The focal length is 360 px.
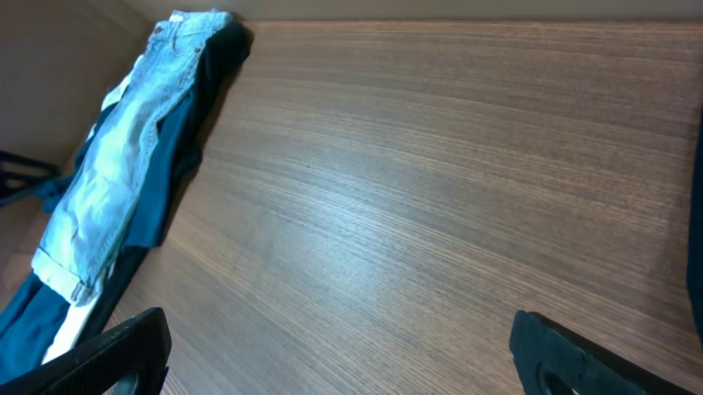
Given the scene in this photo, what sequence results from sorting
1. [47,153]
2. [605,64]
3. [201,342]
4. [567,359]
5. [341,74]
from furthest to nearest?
[47,153] → [341,74] → [201,342] → [605,64] → [567,359]

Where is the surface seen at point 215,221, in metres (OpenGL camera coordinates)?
(-0.175, -0.033, -0.471)

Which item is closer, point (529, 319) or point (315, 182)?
point (529, 319)

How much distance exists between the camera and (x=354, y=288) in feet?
1.124

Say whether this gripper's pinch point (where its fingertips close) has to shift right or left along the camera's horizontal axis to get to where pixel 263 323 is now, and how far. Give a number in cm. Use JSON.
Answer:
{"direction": "left", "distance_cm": 9.0}

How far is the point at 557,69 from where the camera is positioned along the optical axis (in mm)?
321

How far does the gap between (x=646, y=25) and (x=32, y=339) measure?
2.880ft

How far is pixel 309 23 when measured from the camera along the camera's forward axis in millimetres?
525

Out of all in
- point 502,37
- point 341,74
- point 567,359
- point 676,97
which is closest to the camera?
point 567,359

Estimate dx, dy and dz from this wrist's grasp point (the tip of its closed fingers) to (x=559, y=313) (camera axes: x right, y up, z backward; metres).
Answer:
(0.154, -0.050, -0.162)

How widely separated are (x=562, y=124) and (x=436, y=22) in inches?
7.61

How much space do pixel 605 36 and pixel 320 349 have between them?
1.254 feet

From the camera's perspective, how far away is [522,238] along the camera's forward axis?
286 millimetres

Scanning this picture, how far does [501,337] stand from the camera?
26.9 cm

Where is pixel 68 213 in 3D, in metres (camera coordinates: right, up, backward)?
(-0.463, -0.028, -0.584)

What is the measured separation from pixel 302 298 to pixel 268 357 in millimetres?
68

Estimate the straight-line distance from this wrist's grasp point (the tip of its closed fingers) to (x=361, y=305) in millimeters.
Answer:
247

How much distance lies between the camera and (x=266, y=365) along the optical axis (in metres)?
0.358

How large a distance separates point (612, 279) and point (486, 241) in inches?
3.50

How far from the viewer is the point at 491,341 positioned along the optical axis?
27.1cm

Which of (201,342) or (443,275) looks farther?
(201,342)

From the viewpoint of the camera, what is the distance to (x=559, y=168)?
0.291 meters

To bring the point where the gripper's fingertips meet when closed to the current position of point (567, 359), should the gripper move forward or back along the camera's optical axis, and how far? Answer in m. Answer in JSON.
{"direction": "back", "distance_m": 0.022}

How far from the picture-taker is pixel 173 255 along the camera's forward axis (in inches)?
19.24

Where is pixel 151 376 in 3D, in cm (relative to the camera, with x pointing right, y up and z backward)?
(-4.8, -4.4, -8.5)

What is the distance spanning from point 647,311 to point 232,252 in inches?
15.58

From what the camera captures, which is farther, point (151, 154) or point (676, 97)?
point (151, 154)
